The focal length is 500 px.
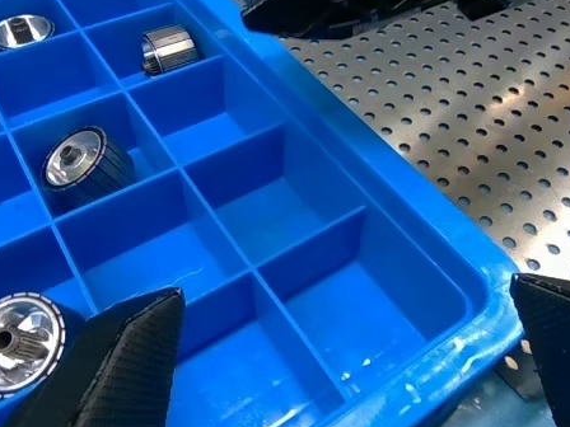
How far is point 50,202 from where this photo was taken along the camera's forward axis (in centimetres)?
23.5

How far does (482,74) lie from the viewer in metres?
0.370

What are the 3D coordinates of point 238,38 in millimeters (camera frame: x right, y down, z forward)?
(-22, -84, 242)

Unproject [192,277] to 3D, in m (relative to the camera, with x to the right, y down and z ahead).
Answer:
(-0.043, 0.031, 0.236)

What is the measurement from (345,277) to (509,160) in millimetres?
160

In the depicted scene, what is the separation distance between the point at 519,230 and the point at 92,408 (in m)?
0.277

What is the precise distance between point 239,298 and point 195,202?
50 mm

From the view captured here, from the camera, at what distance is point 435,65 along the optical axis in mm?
373

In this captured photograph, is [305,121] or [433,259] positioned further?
[305,121]

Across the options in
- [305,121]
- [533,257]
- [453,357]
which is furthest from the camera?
[533,257]

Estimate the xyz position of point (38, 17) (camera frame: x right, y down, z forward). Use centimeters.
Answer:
(-13.8, -11.0, 28.2)

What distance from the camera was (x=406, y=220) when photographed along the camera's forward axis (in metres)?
0.186

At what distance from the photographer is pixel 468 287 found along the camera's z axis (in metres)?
0.168

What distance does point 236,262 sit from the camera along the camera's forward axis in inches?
8.31

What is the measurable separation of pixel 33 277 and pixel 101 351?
16.5cm

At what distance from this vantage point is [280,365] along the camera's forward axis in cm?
21.2

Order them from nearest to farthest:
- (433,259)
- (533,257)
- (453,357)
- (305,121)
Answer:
(453,357), (433,259), (305,121), (533,257)

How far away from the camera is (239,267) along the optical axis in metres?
0.211

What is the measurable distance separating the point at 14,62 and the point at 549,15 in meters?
0.414

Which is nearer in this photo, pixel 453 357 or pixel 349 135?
pixel 453 357

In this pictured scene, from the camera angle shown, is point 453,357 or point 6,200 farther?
point 6,200

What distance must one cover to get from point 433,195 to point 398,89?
19.3 centimetres

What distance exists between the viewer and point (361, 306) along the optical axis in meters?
0.229
